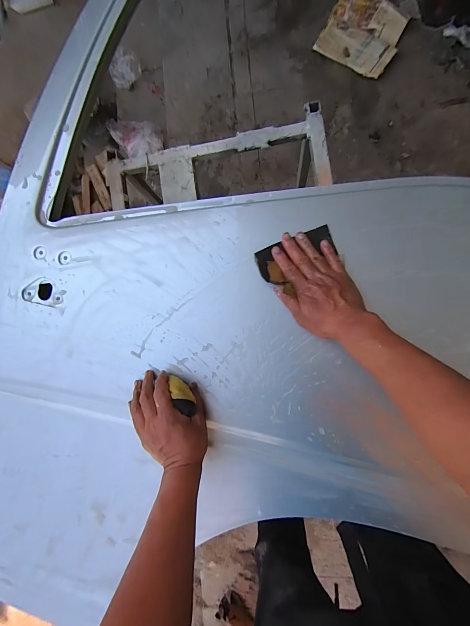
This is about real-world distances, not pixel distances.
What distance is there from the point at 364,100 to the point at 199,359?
132.2 cm

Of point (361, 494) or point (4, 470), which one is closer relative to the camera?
point (361, 494)

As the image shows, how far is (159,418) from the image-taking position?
0.47 meters

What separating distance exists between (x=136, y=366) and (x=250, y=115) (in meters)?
1.22

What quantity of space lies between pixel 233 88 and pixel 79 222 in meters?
1.11

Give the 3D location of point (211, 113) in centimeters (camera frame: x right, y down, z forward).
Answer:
(-10.3, -88.4, 128.1)

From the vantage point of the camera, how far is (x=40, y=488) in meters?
0.58

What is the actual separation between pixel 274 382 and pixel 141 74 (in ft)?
5.70

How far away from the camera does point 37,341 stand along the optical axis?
559mm

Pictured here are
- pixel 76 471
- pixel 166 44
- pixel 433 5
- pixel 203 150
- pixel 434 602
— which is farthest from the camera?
pixel 166 44

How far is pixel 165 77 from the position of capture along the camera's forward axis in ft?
4.28

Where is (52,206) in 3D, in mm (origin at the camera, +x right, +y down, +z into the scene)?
(-365, -213, 579)

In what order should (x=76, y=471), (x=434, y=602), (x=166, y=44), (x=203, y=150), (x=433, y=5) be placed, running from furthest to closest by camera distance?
1. (x=166, y=44)
2. (x=433, y=5)
3. (x=203, y=150)
4. (x=76, y=471)
5. (x=434, y=602)

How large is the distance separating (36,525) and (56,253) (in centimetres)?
54.3

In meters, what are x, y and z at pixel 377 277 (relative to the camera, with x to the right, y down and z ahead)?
(0.251, -0.062, 0.510)

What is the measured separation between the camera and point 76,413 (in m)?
0.56

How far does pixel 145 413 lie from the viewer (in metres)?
0.48

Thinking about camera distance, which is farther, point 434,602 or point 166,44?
point 166,44

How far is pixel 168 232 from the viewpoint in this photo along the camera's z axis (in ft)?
1.78

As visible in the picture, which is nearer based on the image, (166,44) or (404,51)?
(404,51)

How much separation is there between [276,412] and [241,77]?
1.43 meters

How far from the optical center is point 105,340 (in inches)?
21.46

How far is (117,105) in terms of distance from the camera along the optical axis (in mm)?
1499
